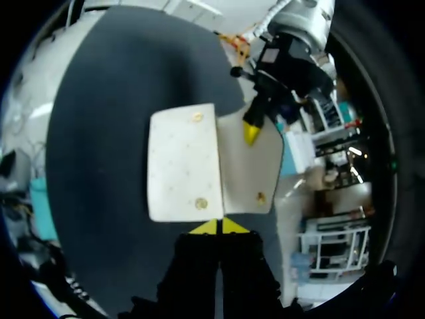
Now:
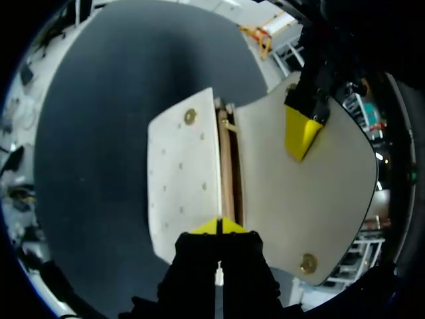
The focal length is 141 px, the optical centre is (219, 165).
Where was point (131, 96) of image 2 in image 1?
[138, 103]
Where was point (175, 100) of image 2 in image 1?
[172, 108]
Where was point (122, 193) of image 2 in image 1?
[135, 181]
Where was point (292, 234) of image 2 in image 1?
[265, 188]
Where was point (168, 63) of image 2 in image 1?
[164, 77]
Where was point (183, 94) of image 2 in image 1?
[178, 103]
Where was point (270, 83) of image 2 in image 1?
[246, 89]
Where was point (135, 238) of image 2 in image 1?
[146, 219]
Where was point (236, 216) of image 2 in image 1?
[227, 182]
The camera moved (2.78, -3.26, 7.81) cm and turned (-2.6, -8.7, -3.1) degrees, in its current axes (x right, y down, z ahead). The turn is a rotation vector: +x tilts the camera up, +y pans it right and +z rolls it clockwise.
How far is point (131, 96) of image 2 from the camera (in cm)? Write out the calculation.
Match in image 1: (138, 103)
Lens distortion: too large to triangulate
Depth ≈ 20.3 cm
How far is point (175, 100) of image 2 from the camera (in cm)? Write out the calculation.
Match in image 1: (172, 108)
Lens distortion: too large to triangulate
Depth ≈ 25.4 cm
